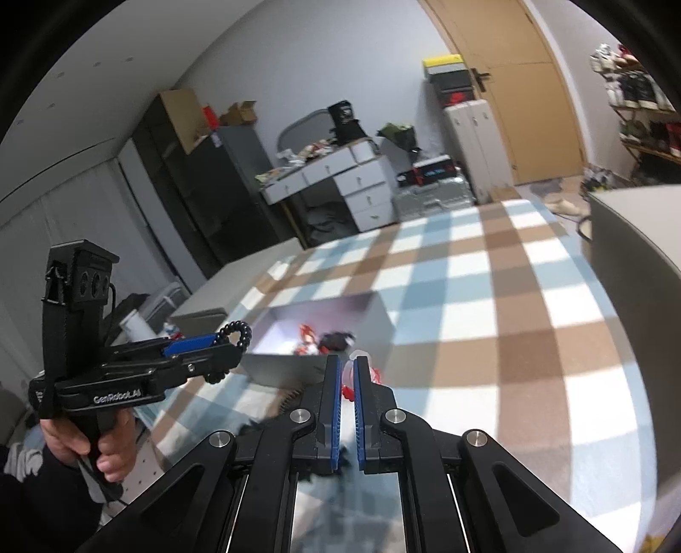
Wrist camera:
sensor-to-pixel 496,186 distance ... 1.36 metres.
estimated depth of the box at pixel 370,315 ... 0.26 metres.
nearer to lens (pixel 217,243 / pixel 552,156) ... Pixel 552,156.
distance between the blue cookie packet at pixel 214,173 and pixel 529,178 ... Not found.
